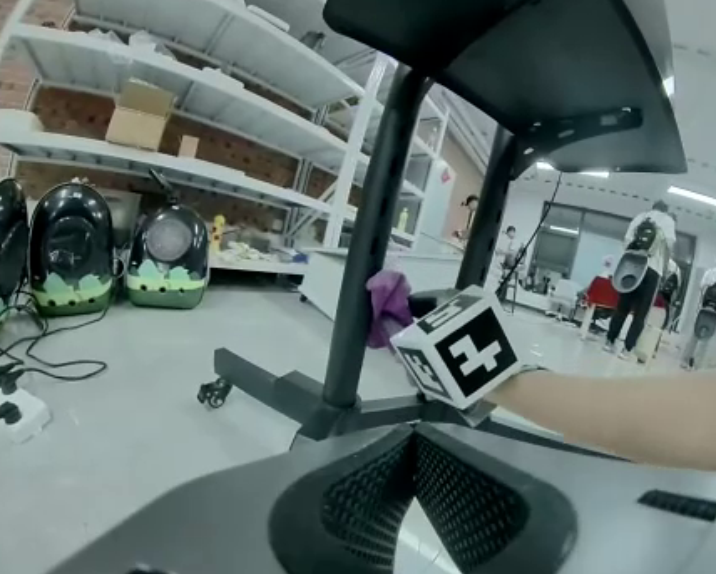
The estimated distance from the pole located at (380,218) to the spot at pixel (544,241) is 6.11 m.
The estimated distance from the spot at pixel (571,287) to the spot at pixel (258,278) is 5.37 m.
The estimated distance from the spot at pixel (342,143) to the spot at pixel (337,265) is 0.90 m.
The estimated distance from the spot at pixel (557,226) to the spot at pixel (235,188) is 6.02 m.
